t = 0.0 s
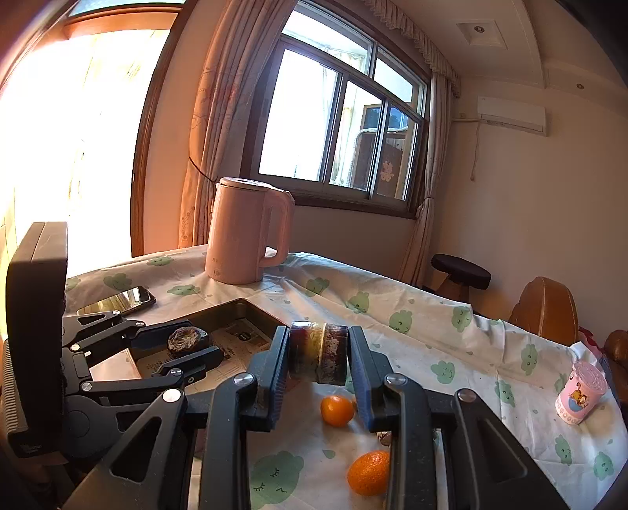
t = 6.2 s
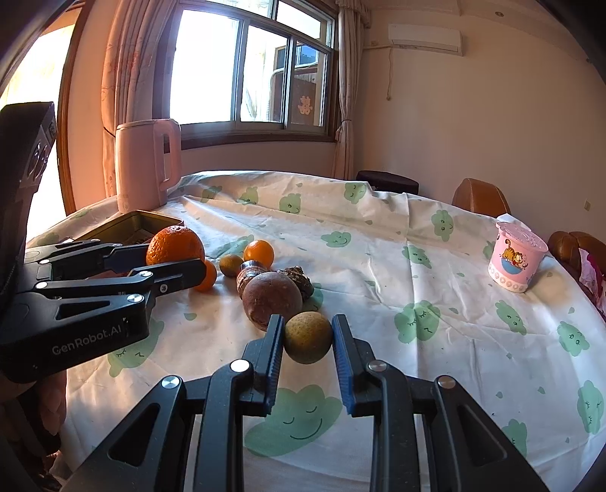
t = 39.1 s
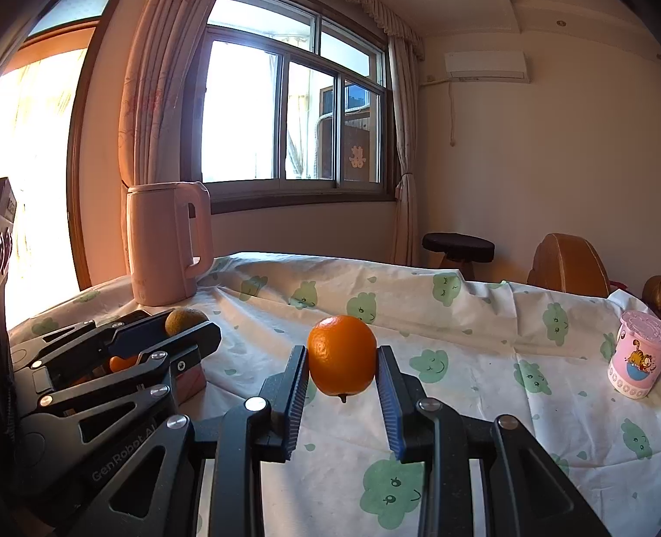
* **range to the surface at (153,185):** 14 inches
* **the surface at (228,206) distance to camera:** 48 inches
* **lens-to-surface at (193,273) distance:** 17 inches
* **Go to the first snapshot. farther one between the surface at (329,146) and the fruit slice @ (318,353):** the surface at (329,146)
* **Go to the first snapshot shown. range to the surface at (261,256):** 20 inches
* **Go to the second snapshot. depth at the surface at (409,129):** 77 inches
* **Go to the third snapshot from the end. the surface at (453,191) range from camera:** 86 inches
